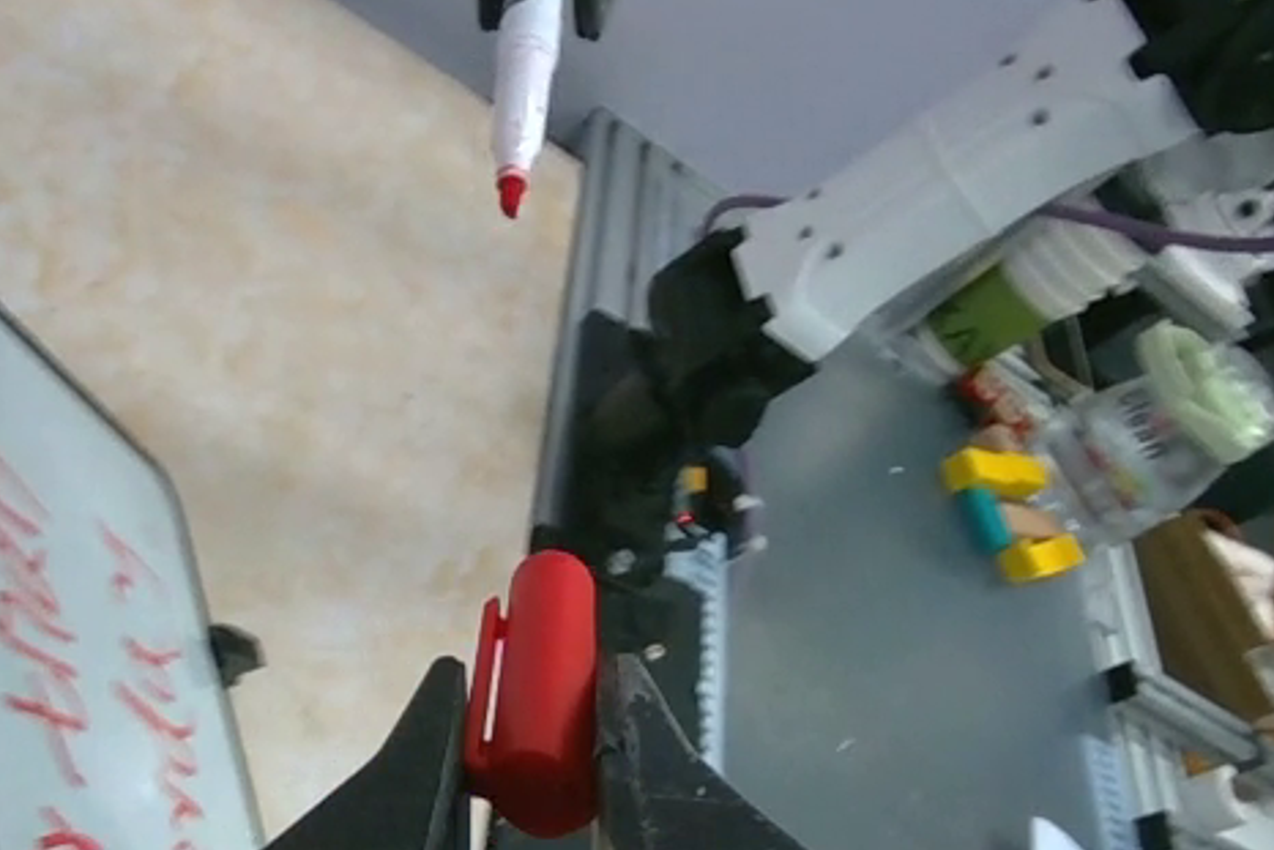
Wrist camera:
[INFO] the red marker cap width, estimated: 13 mm
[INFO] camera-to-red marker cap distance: 128 mm
